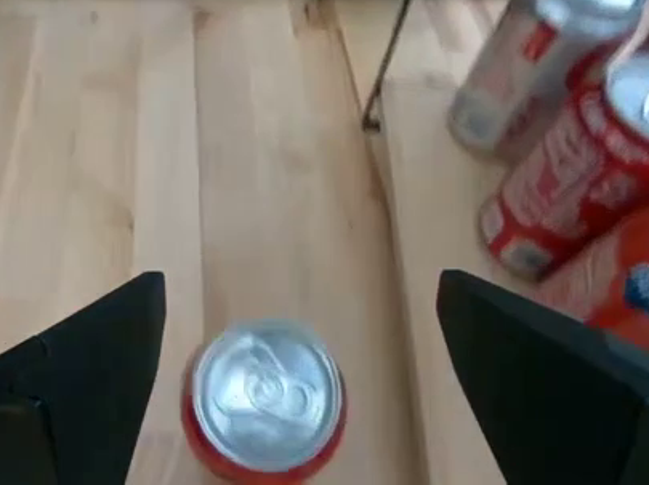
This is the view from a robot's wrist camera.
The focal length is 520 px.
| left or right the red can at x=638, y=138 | Right |
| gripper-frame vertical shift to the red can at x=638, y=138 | Up: 0.5 cm |
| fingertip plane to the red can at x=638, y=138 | 11.2 cm |
